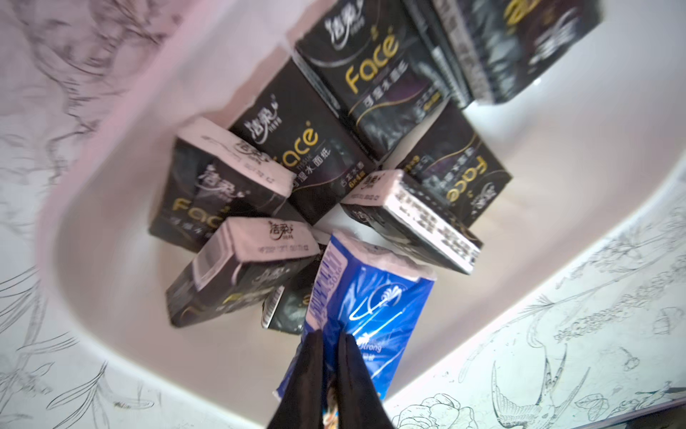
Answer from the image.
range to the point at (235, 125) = 4.3 inches
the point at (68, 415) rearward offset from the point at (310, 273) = 1.9 inches
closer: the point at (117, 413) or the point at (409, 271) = The point at (409, 271)
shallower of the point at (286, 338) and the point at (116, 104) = The point at (116, 104)
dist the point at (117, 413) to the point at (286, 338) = 6.5 inches
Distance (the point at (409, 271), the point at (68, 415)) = 11.0 inches
